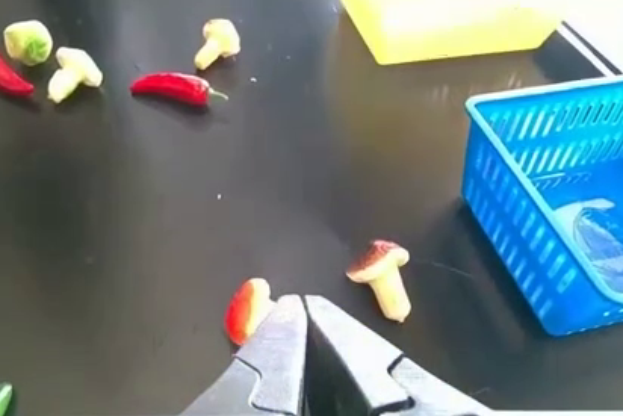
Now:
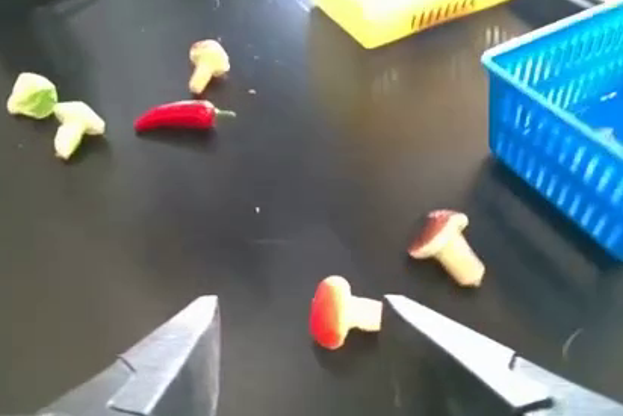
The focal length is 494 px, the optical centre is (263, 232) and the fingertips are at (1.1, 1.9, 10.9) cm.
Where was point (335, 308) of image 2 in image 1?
[250, 309]
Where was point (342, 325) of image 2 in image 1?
[251, 326]
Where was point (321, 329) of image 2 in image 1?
[233, 325]
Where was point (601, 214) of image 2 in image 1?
[538, 283]
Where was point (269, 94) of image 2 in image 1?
[271, 86]
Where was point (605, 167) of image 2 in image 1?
[548, 239]
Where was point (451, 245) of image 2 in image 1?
[385, 277]
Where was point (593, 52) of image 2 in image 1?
[588, 121]
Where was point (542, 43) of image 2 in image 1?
[534, 100]
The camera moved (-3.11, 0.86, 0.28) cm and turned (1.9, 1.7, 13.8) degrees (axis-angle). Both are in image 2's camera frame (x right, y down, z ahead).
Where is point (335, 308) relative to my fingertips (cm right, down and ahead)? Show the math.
Same point in image 1: (250, 309)
Lens distortion: small
Without the rotation = (250, 309) rotated by (-1.9, -1.7, -13.8) degrees = (256, 328)
Disparity in x = 256 - 335 = -79 px
Pixels from centre = 256 - 263 = -7 px
Depth = (focal length · move right - pixels from centre · move ahead) / disparity = (494 · (-3.11) - (-7) · 0.28) / (-79) = (-1536.34 - (-1.96)) / (-79) = -1534.38 / (-79) = 19.4 cm
Right of the camera = (x - centre x) · depth / focal length = (335 - 263) · 19.4 / 494 = 2.8 cm
Down from the camera = (y - centre y) · depth / focal length = (308 - 232) · 19.4 / 494 = 3.0 cm
From the fingertips = (right, down, depth) - fingertips = (2.8, 3.0, 19.4) - (1.1, 1.9, 10.9) = (1.7, 1.1, 8.5) cm
Is that point where the fingertips would close? no
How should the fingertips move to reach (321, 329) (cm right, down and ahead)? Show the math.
Same point in image 1: (233, 325)
Lens distortion: small
Without the rotation = (233, 325) rotated by (-1.9, -1.7, -13.8) degrees = (243, 348)
Disparity in x = 243 - 321 = -78 px
Pixels from centre = 243 - 263 = -20 px
Depth = (focal length · move right - pixels from centre · move ahead) / disparity = (494 · (-3.11) - (-20) · 0.28) / (-78) = (-1536.34 - (-5.6)) / (-78) = -1530.74 / (-78) = 19.6 cm
Right of the camera = (x - centre x) · depth / focal length = (321 - 263) · 19.6 / 494 = 2.3 cm
Down from the camera = (y - centre y) · depth / focal length = (329 - 232) · 19.6 / 494 = 3.8 cm
From the fingertips = (right, down, depth) - fingertips = (2.3, 3.8, 19.6) - (1.1, 1.9, 10.9) = (1.2, 1.9, 8.7) cm
Is that point where the fingertips would close? no
